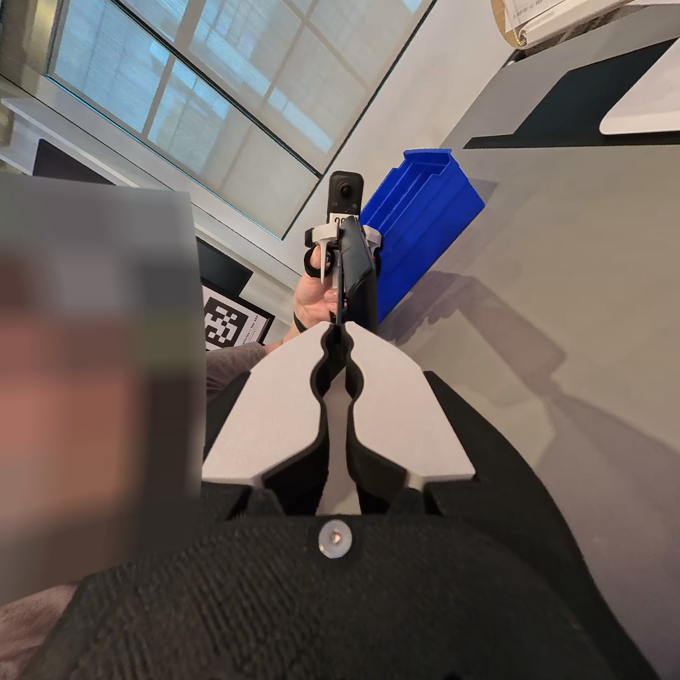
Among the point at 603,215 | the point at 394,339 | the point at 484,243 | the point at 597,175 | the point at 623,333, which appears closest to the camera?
the point at 623,333

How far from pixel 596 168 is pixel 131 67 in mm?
3274

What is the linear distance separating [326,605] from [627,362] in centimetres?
26.6

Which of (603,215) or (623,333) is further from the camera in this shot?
(603,215)

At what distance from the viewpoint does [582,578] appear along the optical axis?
4.9 cm

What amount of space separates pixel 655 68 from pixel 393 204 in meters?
0.370

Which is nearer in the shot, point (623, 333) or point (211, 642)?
point (211, 642)

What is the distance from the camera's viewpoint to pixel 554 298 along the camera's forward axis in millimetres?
273

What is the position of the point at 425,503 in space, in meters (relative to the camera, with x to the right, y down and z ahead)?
(0.018, 0.035, 0.061)

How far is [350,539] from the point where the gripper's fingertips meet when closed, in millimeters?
103

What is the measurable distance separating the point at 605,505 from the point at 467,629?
214 millimetres

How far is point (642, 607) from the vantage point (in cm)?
15.1

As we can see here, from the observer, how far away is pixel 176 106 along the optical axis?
2335 mm

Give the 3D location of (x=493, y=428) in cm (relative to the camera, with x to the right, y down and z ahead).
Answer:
(4.1, 2.4, 7.6)

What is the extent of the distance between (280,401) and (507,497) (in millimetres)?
60

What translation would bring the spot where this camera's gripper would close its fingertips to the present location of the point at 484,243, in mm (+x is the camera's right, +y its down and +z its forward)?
(200, -127, 248)

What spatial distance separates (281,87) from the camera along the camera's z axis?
2.332 m

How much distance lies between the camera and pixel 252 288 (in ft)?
9.554

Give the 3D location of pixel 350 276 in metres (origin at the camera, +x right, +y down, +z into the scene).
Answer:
(0.006, -0.037, 0.166)

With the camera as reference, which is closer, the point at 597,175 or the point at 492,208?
the point at 597,175

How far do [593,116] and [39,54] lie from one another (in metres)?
3.479

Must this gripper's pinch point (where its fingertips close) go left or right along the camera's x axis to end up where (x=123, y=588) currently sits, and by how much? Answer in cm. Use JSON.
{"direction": "left", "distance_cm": 3.5}

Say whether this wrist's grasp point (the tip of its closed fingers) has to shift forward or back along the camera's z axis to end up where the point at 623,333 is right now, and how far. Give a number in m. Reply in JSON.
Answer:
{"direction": "forward", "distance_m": 0.070}

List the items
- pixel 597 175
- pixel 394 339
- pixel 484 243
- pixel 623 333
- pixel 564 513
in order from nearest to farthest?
pixel 564 513
pixel 623 333
pixel 597 175
pixel 484 243
pixel 394 339

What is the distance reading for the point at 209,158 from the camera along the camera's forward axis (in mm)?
2537

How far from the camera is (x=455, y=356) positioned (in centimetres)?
34.0

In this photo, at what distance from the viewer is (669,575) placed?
5.87 inches
